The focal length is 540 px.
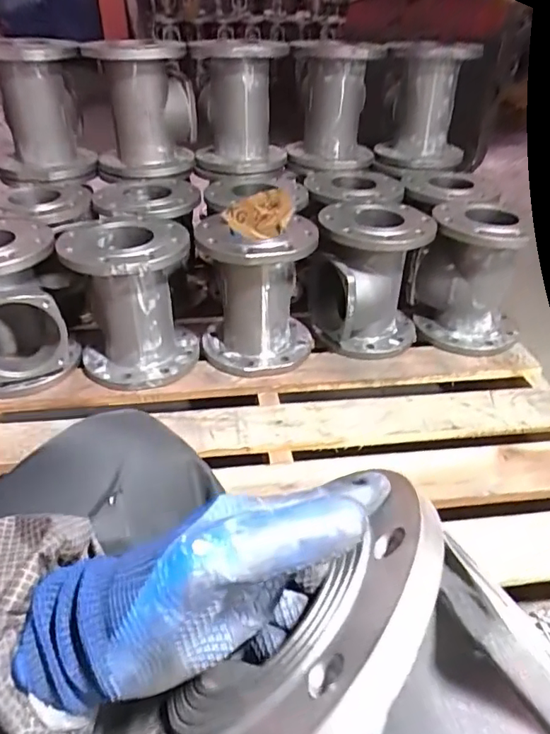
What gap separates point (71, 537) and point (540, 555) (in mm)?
651

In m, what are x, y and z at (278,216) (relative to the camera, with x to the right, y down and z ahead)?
(0.007, -0.258, 0.918)

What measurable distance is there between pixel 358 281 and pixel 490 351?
0.308m

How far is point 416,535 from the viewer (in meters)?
0.253

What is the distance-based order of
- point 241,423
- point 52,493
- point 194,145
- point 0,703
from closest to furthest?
point 0,703
point 52,493
point 241,423
point 194,145

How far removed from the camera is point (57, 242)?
89.4cm

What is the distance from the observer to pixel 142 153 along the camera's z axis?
1191 millimetres

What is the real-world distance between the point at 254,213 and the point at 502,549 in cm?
64.2

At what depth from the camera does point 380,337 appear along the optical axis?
1.059m

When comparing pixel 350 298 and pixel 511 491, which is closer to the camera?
pixel 511 491

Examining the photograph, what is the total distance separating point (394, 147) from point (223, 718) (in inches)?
49.03

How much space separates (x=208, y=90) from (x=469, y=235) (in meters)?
0.644

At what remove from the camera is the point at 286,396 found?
0.984m

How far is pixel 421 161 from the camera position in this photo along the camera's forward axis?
1197mm

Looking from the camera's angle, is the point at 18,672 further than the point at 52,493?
No

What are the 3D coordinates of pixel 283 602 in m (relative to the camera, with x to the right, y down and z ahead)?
(0.004, 0.124, 0.282)

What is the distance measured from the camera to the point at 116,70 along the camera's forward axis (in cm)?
107.7

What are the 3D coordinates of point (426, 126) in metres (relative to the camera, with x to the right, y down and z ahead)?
(0.336, -0.533, 1.186)

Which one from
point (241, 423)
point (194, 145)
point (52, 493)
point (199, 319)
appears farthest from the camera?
point (194, 145)

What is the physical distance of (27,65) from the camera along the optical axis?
40.02 inches

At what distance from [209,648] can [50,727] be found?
0.069m

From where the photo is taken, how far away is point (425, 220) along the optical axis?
0.957 meters

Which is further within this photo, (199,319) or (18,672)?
(199,319)
